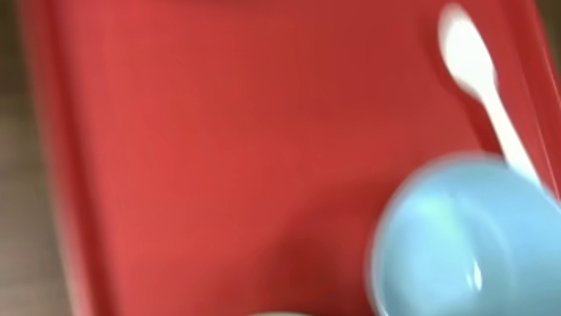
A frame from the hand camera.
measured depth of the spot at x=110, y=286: 26 cm
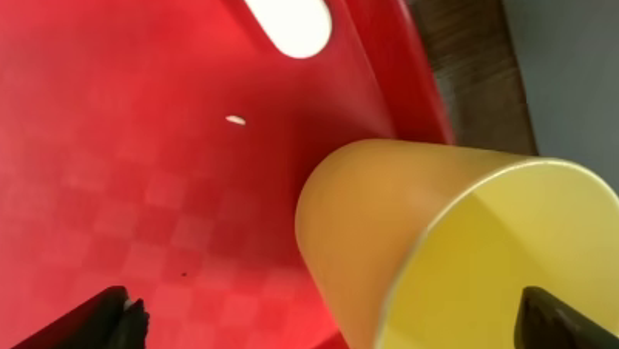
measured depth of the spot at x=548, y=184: 13 cm
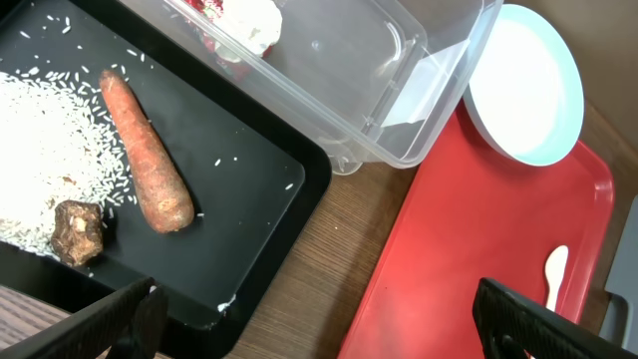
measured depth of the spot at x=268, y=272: 26 cm
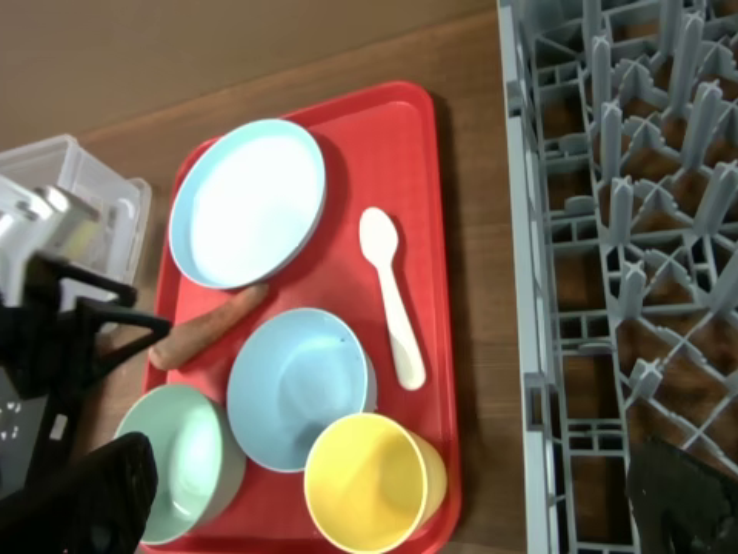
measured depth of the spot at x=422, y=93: 46 cm
